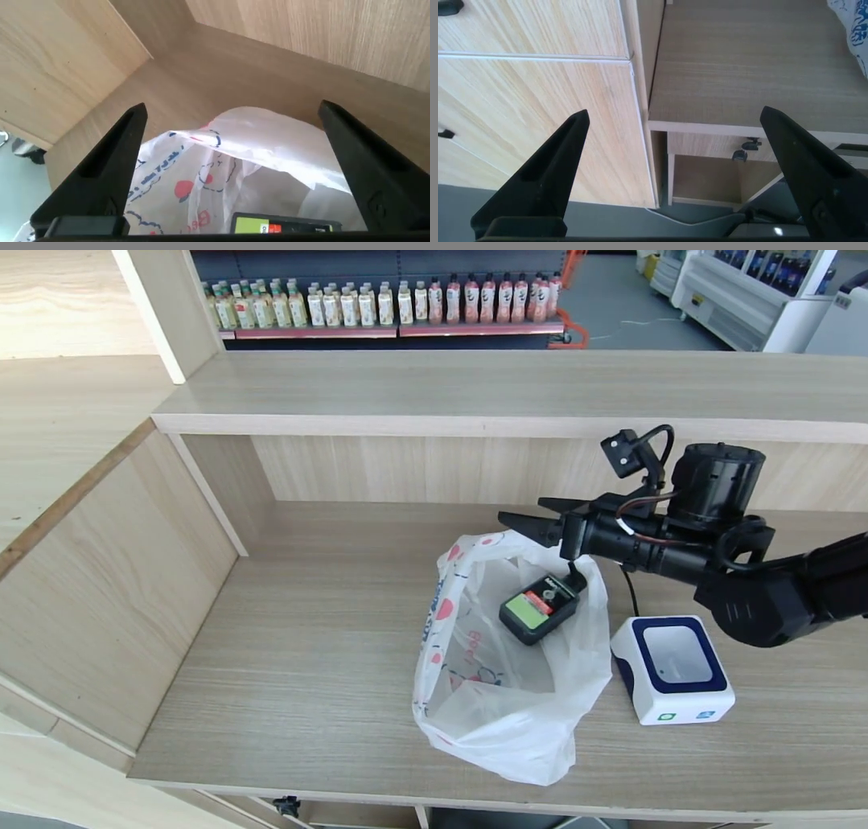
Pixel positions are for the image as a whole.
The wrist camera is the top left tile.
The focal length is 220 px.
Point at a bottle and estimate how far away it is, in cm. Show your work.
Pixel: (285, 224)
Endpoints: (231, 223), (339, 223)
Apparent span = 339 − 231 = 108 px
Real span ≈ 9.6 cm
Depth = focal length × real span ÷ apparent span = 220 × 9.6 ÷ 108 = 19.6 cm
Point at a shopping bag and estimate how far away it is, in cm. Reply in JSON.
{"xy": [201, 167], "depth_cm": 27.5}
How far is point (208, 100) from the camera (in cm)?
38.0
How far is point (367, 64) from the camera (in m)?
0.285
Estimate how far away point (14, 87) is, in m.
0.413
